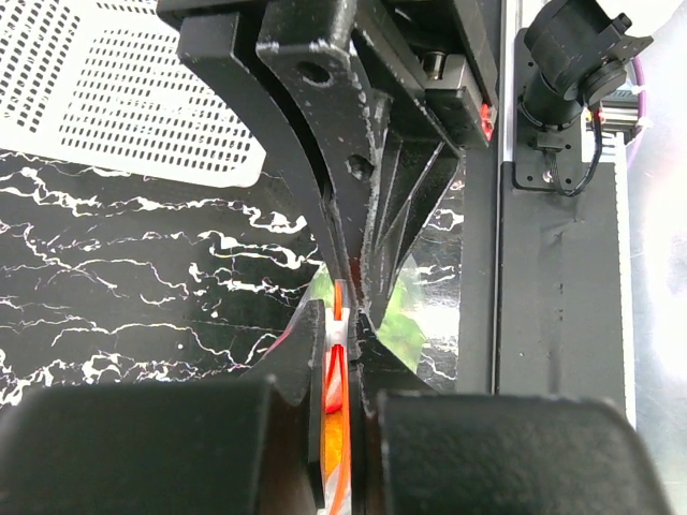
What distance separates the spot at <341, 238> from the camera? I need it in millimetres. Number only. 143
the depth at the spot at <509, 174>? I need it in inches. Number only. 18.0
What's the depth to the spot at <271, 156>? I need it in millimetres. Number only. 131
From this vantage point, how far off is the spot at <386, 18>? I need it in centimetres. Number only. 9.5
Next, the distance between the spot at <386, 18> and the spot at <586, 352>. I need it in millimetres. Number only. 416
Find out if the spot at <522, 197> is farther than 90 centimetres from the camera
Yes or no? No.
